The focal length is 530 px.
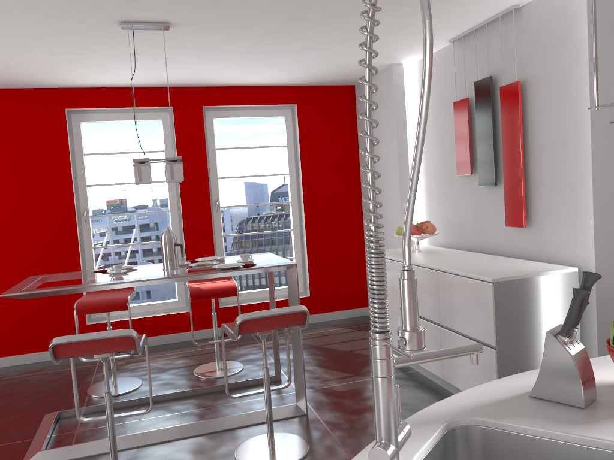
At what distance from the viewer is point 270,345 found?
5.13 meters

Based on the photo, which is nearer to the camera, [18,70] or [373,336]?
[373,336]

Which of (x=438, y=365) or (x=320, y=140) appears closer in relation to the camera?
(x=438, y=365)

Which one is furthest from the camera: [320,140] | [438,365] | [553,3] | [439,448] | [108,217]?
[320,140]

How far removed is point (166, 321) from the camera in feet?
17.9

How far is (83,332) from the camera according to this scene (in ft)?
17.1

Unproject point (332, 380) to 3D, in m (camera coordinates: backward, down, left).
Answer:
(-4.06, 1.15, -0.19)

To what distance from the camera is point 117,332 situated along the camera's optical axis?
2512 millimetres

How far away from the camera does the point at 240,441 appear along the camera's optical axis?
124 inches

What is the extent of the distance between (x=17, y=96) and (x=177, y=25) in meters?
2.35

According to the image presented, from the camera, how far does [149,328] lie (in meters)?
5.40

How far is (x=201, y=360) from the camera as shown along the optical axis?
4.79 meters

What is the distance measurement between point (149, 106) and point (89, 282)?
8.68 feet

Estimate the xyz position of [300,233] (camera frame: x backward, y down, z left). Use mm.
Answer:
(-5948, 44, 77)

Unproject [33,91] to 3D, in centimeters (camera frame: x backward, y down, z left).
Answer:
(-500, -130, 257)

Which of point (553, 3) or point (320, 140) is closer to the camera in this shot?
point (553, 3)

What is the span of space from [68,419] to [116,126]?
289 centimetres

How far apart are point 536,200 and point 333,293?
2.81 m

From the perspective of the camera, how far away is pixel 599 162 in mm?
2834

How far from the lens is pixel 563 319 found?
126 inches

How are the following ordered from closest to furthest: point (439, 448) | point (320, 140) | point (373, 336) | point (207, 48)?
point (373, 336)
point (439, 448)
point (207, 48)
point (320, 140)

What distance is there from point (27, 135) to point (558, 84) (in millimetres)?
4526

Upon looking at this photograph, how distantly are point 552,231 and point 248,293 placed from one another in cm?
328
